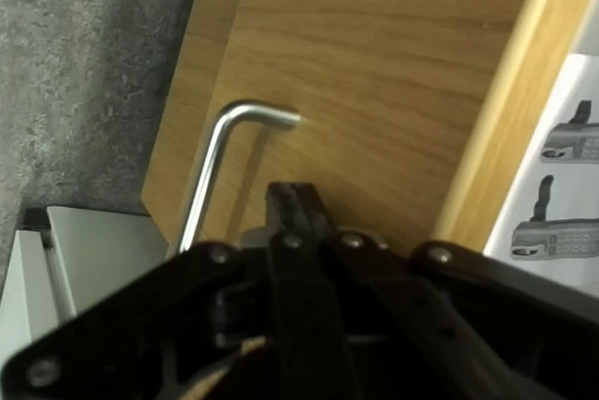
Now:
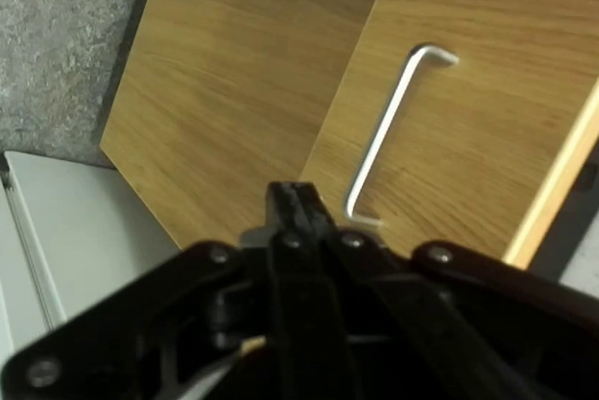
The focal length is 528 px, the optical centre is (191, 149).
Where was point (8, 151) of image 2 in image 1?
[50, 206]
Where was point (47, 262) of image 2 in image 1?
hidden
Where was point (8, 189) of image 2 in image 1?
[48, 249]
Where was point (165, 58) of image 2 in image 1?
[201, 109]
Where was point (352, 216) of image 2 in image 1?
hidden
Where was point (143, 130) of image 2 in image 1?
[182, 186]
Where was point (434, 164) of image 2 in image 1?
hidden
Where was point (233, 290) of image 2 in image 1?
on the gripper
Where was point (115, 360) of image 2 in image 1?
on the gripper
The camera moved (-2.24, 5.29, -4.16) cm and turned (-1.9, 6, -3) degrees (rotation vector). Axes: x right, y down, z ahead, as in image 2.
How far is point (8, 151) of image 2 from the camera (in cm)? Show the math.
Same point in image 1: (50, 206)
Lens distortion: small
Without the rotation = (50, 206) rotated by (1.9, -6, 3) degrees = (-13, 181)
Shift in y = 181 − 151 = 30 px
Pixels from centre = 181 − 149 = 32 px
Depth = (focal length × move down − pixels from centre × move ahead) ÷ shift = (528 × 5.29 − 32 × (-4.16)) ÷ 30 = (2793.12 − (-133.12)) ÷ 30 = 2926.24 ÷ 30 = 97.5 cm
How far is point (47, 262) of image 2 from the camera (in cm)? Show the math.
Same point in image 1: hidden, so can't triangulate
Depth by eye ≈ 65.1 cm
